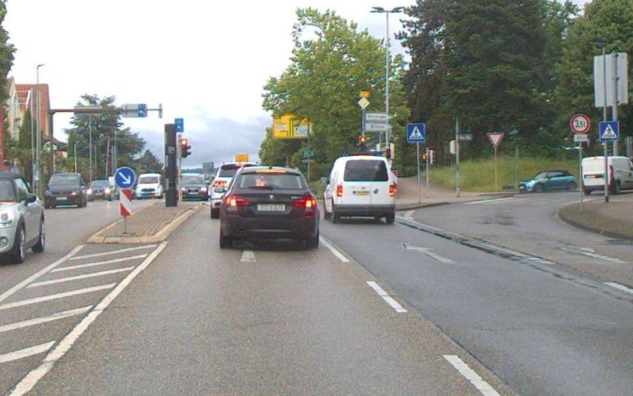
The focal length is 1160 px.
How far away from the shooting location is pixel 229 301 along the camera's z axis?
42.9 feet

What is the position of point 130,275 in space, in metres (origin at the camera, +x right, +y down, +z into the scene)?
(-2.61, 1.03, 16.21)

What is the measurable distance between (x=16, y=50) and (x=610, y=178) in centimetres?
3531

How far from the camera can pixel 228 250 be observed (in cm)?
2079

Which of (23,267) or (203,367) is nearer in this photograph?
(203,367)

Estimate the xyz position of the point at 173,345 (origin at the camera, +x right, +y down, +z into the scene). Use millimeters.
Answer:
(-1224, 1203, 9928)

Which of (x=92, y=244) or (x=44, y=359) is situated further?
(x=92, y=244)

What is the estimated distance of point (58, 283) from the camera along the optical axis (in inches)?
601

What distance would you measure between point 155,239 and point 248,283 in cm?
807

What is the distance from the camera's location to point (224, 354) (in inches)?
375

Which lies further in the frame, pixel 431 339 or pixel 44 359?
pixel 431 339

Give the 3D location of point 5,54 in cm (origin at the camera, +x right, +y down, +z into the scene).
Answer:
(-1862, -818, 6856)

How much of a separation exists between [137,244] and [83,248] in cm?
112

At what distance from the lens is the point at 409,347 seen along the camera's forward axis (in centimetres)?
985

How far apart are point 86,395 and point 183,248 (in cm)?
1383

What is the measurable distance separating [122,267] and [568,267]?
22.2 ft

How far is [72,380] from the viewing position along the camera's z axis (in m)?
8.28

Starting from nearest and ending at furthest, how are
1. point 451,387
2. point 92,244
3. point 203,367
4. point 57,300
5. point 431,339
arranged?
point 451,387 < point 203,367 < point 431,339 < point 57,300 < point 92,244

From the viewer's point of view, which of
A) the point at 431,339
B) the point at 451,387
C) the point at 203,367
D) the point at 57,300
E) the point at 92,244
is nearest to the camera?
the point at 451,387

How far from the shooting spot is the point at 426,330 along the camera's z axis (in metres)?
10.9

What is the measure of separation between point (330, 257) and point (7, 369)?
1084 centimetres

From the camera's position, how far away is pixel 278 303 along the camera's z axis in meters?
12.9

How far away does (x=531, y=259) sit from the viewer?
19299 millimetres
